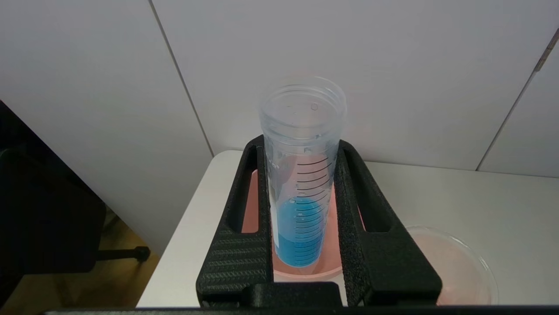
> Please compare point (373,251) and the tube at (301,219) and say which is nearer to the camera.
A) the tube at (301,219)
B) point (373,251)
B
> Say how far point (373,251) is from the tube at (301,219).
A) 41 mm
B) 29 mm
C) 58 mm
C
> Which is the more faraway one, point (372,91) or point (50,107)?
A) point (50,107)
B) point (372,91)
A
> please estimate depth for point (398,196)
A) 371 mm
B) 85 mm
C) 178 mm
A
